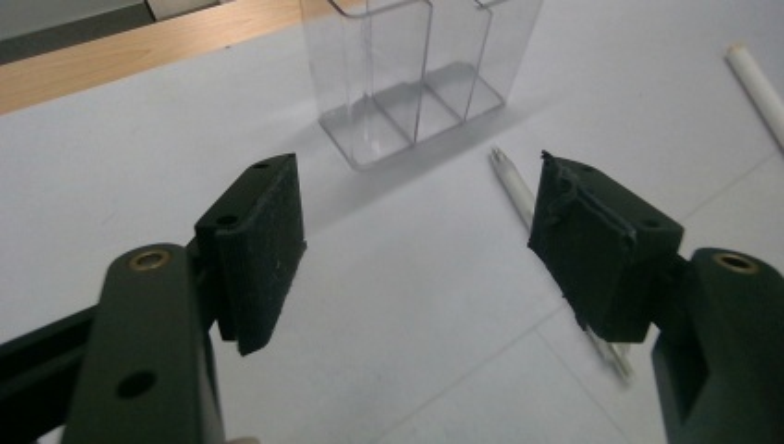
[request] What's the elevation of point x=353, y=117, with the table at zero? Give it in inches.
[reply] About 1.4in.
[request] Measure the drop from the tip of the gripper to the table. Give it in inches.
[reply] About 4.2in.
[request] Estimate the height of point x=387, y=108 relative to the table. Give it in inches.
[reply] About 1.5in.
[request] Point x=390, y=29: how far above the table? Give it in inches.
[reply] About 3.4in.
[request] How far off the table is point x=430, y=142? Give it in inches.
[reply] About 0.0in.
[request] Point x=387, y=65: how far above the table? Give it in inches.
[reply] About 2.6in.
